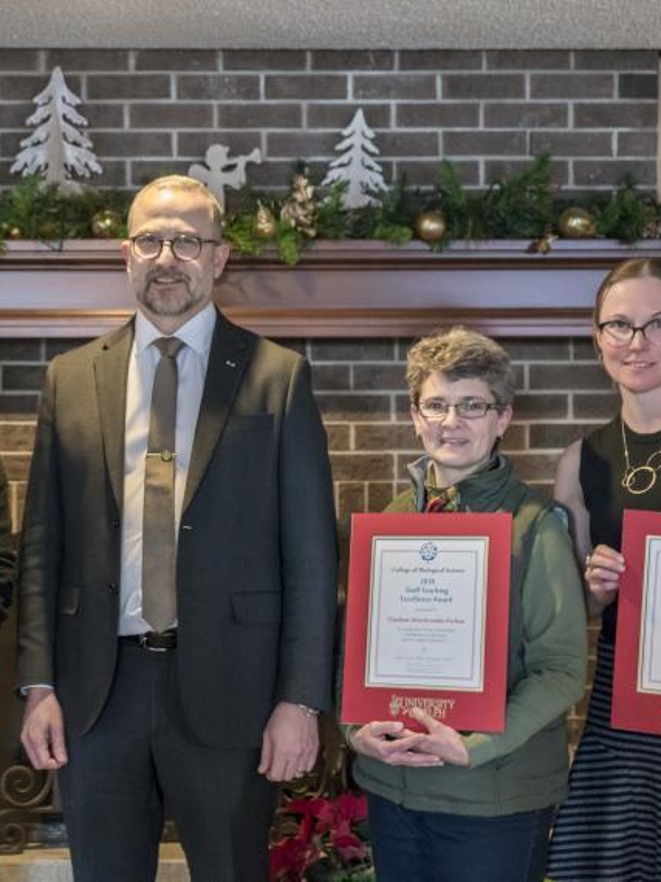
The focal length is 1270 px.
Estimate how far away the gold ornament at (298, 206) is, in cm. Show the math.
Opposite edges: (304, 173), (304, 237)
Actual span: about 16.9 cm
Span in pixels = 237 - 173 = 64 px
Distance = focal length * actual span / span in pixels = 1270 * 16.9 / 64 = 335.4 cm
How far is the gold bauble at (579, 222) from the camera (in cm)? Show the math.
Opposite edges: (558, 225), (596, 225)
Actual span: about 10.0 cm
Span in pixels = 596 - 558 = 38 px
Distance = focal length * actual span / span in pixels = 1270 * 10.0 / 38 = 334.2 cm
